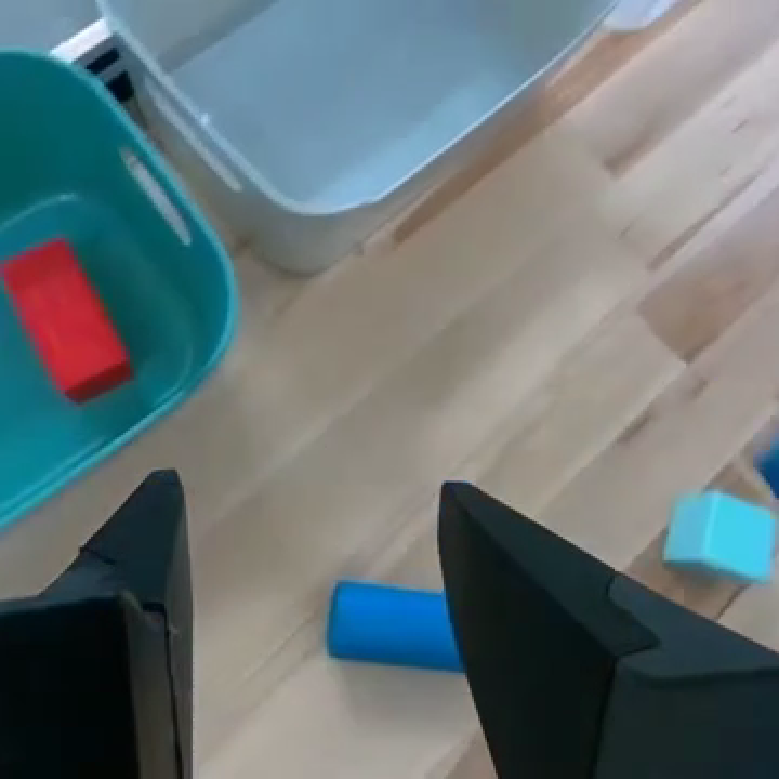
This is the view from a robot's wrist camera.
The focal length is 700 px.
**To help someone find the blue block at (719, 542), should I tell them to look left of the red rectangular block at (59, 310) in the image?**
no

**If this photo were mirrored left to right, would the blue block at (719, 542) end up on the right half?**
no

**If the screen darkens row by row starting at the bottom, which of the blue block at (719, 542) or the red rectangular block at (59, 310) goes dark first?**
the blue block

